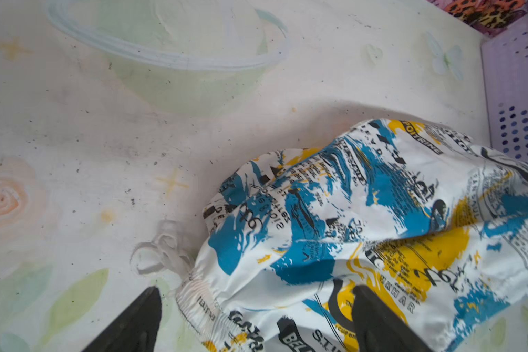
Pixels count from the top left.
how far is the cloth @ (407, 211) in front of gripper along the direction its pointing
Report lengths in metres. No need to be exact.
about 0.13 metres
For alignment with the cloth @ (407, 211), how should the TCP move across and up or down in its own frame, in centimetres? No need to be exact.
right: 15 centimetres, down: 5 centimetres
